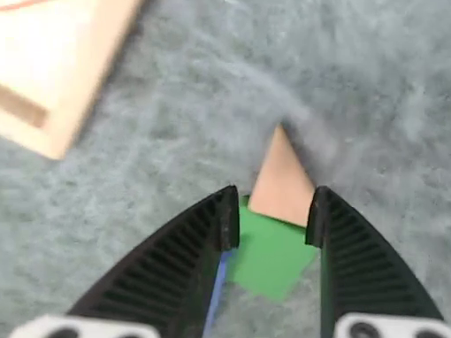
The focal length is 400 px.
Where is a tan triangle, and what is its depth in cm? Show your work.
Pixel: (280, 175)
Opposite edges: (261, 166), (313, 183)
Span in the image = √((313 - 261)² + (183 - 166)²) = 55 px
Physical span ≈ 2.1 cm
Depth = focal length · physical span / span in the image = 400 · 2.1 / 55 = 15.3 cm
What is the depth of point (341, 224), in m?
0.111
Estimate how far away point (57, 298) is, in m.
0.189
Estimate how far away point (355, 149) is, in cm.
15.0
